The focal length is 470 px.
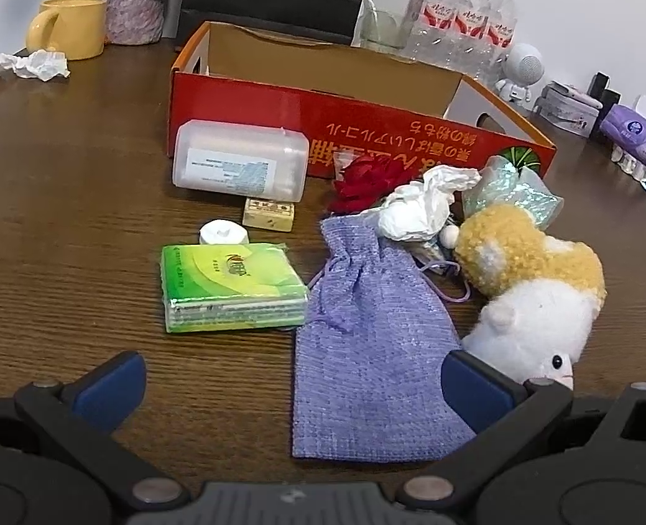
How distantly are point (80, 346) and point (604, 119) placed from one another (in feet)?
2.922

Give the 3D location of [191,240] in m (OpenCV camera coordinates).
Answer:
(-0.078, -0.013, 0.270)

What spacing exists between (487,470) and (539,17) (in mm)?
932

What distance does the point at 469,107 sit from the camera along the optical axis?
531mm

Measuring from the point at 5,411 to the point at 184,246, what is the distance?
159 millimetres

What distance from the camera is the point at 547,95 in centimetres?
82.8

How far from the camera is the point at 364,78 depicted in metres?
0.539

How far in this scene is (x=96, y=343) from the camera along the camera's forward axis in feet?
0.634

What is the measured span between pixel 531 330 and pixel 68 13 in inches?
23.40

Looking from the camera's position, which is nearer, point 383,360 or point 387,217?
point 383,360

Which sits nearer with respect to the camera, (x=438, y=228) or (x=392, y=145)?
(x=438, y=228)

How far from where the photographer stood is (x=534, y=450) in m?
0.077

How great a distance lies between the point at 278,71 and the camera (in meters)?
0.520

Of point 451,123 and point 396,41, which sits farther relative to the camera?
point 396,41

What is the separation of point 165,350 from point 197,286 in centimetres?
3.3

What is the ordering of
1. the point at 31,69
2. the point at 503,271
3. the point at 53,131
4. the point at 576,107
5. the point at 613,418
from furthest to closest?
the point at 576,107
the point at 31,69
the point at 53,131
the point at 503,271
the point at 613,418

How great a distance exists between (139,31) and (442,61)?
1.660 ft

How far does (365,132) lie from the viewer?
13.54 inches

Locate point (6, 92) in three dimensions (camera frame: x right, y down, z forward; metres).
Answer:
(-0.337, -0.179, 0.388)

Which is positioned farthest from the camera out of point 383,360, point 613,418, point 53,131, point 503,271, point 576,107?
point 576,107

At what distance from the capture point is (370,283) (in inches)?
9.63

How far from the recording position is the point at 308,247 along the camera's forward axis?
29.2cm

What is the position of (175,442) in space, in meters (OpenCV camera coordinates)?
(-0.057, 0.072, 0.168)
